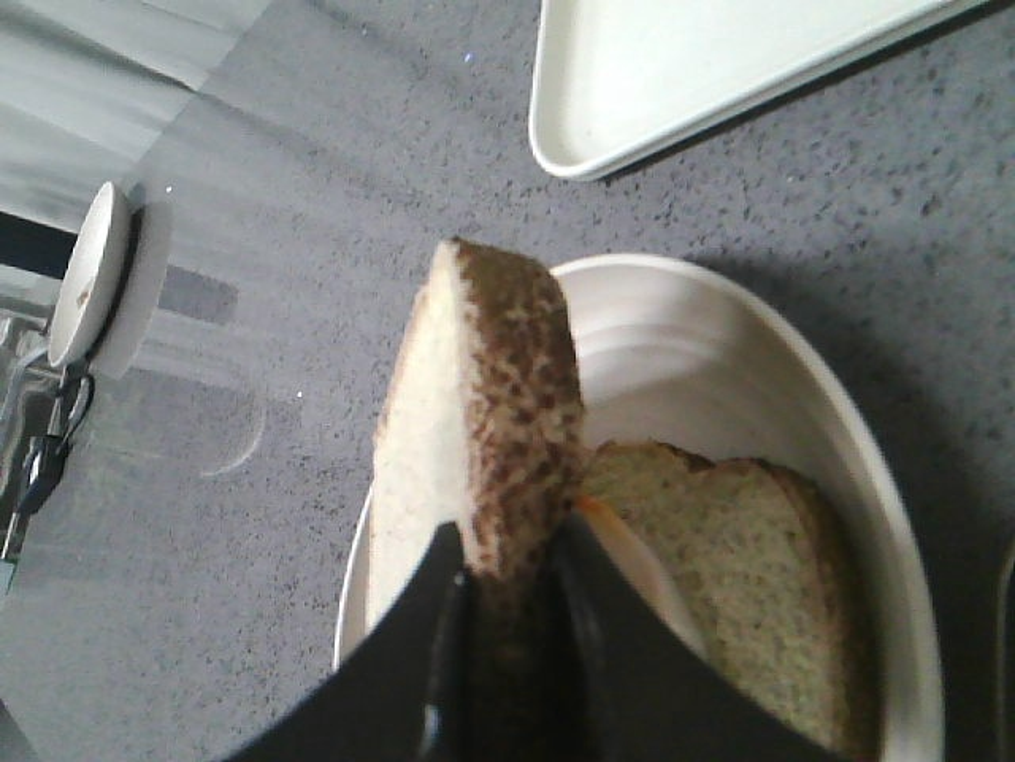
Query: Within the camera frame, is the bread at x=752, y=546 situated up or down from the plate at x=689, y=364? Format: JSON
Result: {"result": "down"}
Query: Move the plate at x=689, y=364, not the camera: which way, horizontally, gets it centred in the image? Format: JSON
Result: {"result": "left"}
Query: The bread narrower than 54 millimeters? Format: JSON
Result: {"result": true}
